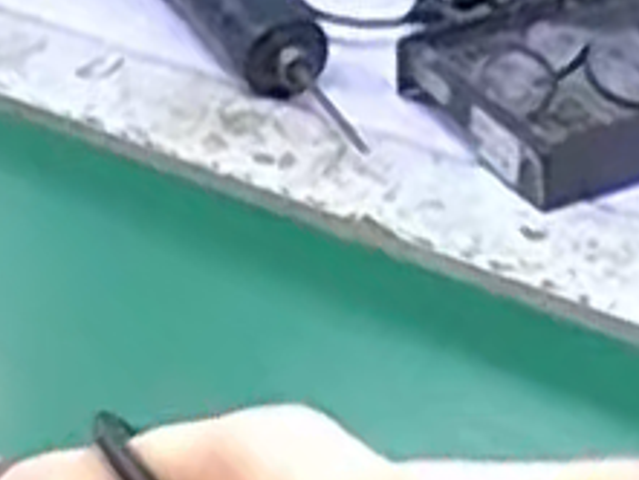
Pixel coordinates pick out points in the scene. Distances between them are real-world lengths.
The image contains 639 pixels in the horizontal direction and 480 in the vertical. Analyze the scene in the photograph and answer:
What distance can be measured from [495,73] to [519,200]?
0.046 metres

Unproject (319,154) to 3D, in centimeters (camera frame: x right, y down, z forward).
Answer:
(0.0, -2.9, 61.0)

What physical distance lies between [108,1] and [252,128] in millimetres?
118

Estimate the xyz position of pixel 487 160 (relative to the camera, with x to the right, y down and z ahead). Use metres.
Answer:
(0.054, -0.026, 0.594)

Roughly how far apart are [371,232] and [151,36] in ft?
0.507

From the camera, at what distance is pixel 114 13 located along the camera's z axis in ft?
2.304

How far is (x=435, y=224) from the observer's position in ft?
1.877

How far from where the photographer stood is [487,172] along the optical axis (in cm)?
60.2

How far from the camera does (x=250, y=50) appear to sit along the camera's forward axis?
62.8 centimetres

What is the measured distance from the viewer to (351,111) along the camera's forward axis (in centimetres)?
63.1

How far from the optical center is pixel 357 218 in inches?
22.79

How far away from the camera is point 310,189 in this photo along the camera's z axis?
0.594 meters

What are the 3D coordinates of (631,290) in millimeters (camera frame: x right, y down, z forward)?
(91, 15, 548)

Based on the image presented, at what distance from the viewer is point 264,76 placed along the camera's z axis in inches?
25.05

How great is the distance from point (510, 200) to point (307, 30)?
0.333 ft

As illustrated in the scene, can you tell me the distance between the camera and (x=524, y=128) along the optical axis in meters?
0.590
